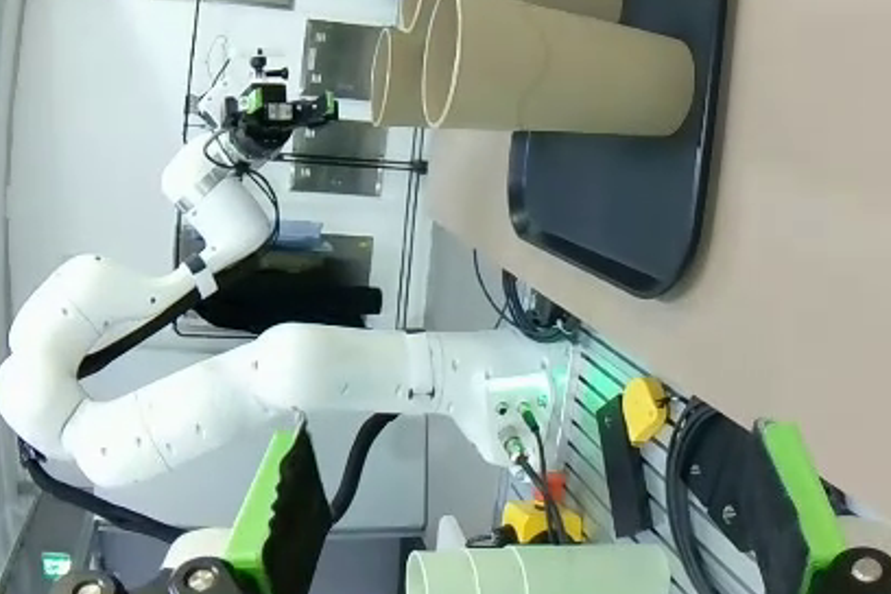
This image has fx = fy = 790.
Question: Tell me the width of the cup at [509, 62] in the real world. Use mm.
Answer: Approx. 71 mm

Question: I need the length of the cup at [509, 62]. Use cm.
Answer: Approx. 17.0 cm

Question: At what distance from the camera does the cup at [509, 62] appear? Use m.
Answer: Approx. 0.436 m

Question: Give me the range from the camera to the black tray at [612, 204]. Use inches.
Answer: Approx. 22.9 in

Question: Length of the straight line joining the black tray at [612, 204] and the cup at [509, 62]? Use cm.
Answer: Approx. 18.0 cm

